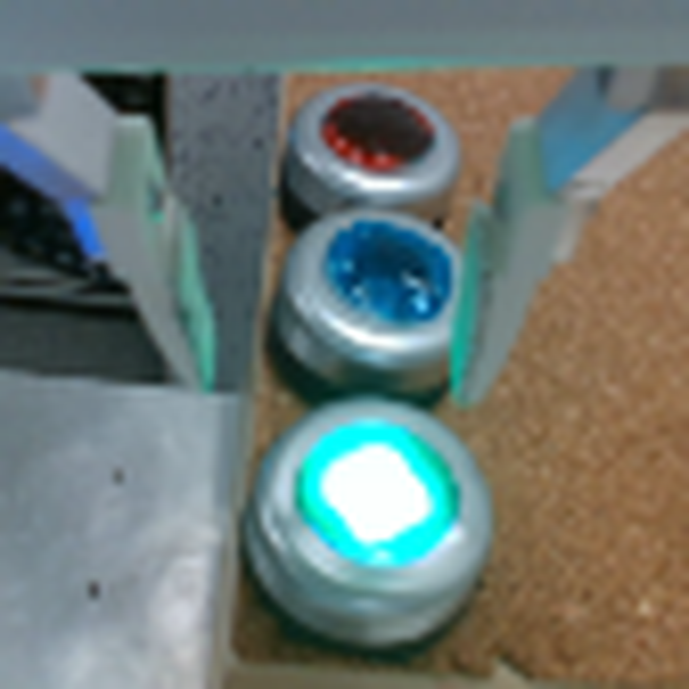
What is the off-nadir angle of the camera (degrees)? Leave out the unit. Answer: 40
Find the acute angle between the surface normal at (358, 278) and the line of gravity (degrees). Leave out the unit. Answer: 9
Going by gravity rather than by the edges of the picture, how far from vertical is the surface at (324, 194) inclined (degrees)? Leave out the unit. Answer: 10
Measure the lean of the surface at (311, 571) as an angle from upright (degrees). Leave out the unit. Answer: 53
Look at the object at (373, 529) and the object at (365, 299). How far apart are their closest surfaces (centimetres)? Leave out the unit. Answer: 1.6
